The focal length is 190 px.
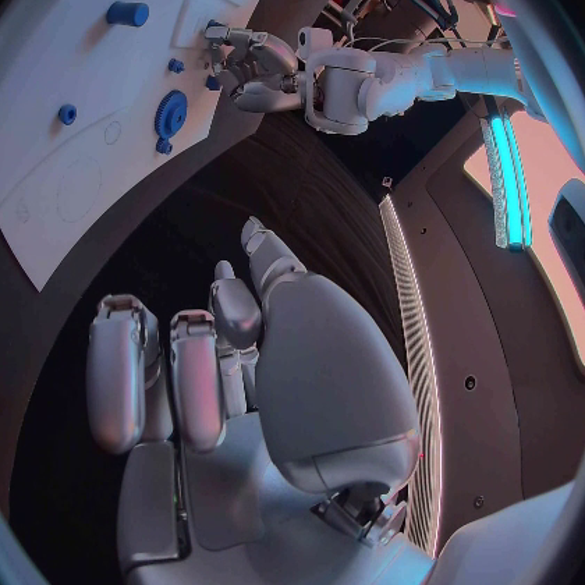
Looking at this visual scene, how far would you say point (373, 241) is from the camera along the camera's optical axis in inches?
73.74

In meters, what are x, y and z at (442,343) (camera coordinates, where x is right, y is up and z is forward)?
(1.233, -0.317, 1.242)

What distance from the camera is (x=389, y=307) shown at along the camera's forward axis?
1.53 metres

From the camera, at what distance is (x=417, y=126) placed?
6.783 ft

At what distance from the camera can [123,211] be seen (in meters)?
0.22

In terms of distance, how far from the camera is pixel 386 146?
238.0cm

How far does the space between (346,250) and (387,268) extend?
2.741ft

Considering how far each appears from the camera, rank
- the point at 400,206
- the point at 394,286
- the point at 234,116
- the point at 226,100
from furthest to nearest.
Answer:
the point at 400,206 > the point at 394,286 > the point at 234,116 > the point at 226,100

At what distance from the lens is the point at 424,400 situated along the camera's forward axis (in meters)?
1.13

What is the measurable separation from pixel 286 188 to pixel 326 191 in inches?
22.45

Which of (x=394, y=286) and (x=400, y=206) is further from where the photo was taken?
(x=400, y=206)

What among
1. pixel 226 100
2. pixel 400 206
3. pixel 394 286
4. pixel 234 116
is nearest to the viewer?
pixel 226 100

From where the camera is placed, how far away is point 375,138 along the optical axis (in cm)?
233.6

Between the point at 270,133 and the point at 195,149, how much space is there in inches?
50.22

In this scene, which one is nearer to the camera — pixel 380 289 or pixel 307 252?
pixel 307 252

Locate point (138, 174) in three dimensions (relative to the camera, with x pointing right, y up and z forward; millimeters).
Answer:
(-231, 148, 204)

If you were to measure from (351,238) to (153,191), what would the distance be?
1445mm

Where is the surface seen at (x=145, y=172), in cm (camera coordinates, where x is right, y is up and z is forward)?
(-22.9, 15.8, 21.7)

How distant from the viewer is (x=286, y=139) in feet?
4.89

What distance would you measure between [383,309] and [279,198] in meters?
1.06

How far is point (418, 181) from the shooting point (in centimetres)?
224.7

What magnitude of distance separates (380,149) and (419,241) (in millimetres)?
1392

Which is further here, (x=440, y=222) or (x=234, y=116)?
(x=440, y=222)
